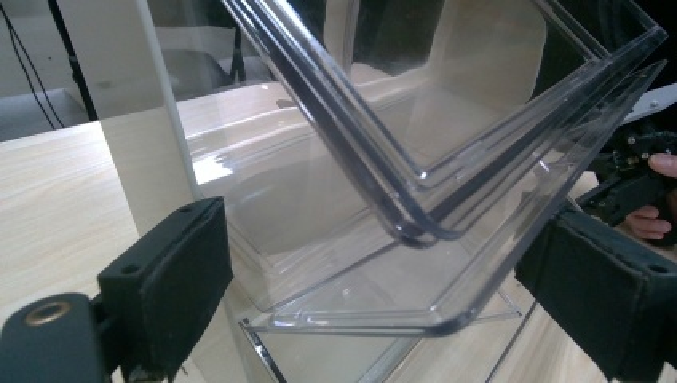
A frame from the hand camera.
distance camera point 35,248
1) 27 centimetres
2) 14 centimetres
1) 27 centimetres

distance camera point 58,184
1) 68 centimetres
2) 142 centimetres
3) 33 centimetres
3) 33 centimetres

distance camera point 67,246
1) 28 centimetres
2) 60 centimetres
1) 28 centimetres

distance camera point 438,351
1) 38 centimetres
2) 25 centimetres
2) 25 centimetres

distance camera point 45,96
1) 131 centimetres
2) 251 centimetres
1) 131 centimetres

